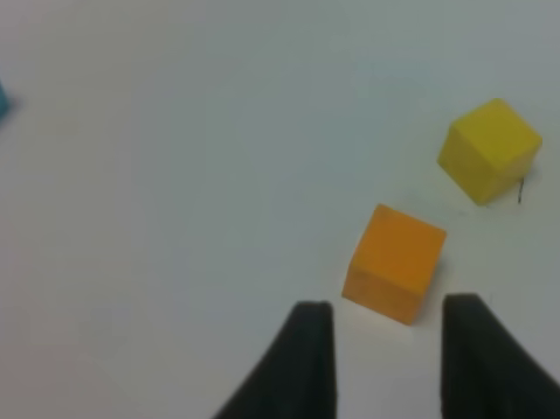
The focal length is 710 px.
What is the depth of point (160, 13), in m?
0.497
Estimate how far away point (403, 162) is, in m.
0.448
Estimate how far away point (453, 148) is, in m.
0.429
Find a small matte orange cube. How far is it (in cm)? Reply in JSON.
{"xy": [393, 263], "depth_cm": 35.9}
